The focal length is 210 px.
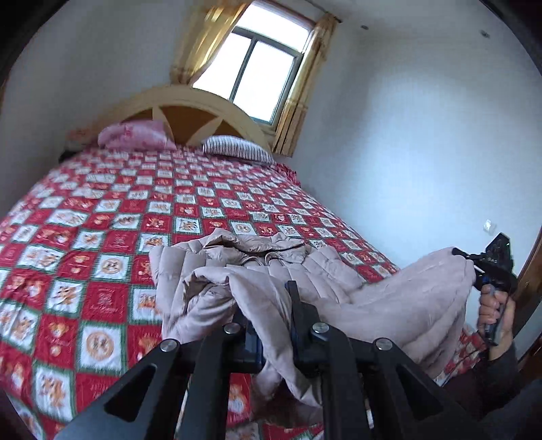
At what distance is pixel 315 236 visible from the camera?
815mm

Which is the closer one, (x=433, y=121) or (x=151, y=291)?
(x=151, y=291)

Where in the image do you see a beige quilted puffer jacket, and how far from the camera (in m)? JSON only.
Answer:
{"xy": [271, 250], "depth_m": 0.529}

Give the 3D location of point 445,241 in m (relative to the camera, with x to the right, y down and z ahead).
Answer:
(1.195, 0.061, 1.076)

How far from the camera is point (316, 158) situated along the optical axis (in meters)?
2.244

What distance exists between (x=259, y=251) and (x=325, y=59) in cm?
205.8

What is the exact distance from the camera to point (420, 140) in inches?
46.37

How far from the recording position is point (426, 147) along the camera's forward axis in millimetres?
1141

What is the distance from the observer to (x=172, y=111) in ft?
4.452

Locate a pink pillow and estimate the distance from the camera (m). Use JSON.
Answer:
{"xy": [136, 135], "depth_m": 1.015}

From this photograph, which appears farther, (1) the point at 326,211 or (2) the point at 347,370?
(1) the point at 326,211

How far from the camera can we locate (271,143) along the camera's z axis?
6.192 feet

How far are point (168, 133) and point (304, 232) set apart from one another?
1.415 m

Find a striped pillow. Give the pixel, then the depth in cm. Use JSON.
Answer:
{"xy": [237, 147], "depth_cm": 147.4}

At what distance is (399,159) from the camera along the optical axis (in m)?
1.375

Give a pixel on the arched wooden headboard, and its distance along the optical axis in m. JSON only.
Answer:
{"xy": [190, 112], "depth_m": 1.426}

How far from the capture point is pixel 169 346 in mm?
63

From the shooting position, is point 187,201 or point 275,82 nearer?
point 187,201

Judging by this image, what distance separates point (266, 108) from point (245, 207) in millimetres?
1503

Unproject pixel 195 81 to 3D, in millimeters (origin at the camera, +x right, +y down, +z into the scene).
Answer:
(-642, -1270, 1329)

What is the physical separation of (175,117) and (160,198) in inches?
46.84
